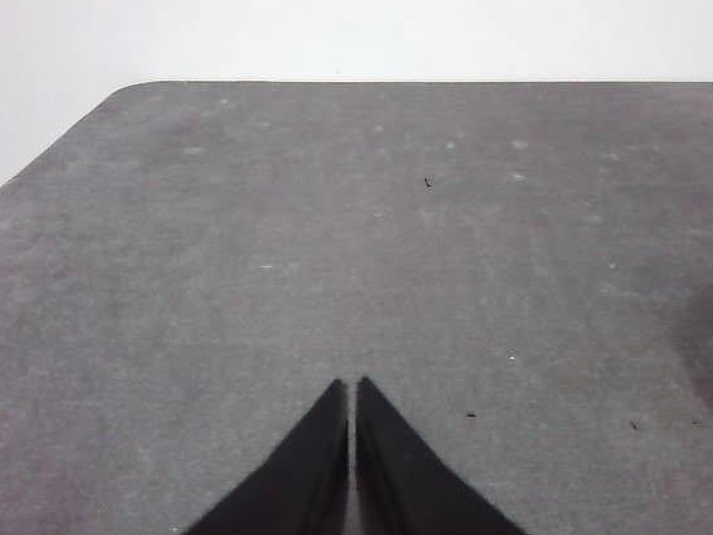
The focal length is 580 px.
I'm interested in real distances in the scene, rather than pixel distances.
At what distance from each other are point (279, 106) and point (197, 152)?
0.457 feet

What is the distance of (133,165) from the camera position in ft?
1.645

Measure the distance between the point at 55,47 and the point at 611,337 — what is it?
2.183 ft

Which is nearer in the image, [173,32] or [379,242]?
[379,242]

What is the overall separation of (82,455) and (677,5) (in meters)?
0.724

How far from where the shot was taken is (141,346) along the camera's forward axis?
31.0 cm

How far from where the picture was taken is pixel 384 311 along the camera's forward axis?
1.097ft

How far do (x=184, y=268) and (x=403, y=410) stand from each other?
17.7 cm

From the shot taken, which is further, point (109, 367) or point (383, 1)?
point (383, 1)

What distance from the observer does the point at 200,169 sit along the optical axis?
0.493m

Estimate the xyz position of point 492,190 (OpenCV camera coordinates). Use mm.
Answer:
(108, -62, 461)

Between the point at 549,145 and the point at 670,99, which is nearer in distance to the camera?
the point at 549,145

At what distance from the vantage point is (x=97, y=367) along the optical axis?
29.6 centimetres

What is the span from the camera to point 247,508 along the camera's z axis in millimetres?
77

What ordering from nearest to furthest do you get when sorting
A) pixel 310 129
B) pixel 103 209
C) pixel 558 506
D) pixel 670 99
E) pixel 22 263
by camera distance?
pixel 558 506, pixel 22 263, pixel 103 209, pixel 310 129, pixel 670 99

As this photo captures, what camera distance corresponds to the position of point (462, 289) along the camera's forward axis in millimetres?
351

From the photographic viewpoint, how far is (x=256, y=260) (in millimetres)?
378

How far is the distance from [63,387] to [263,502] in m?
0.246

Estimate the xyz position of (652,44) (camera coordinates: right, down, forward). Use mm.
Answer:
(341, -258, 672)

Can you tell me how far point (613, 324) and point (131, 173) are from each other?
38.5 centimetres

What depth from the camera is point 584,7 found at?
0.650m

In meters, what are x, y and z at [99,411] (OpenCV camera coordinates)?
(-0.120, 0.067, 0.272)

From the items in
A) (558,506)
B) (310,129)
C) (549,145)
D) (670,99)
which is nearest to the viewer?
(558,506)
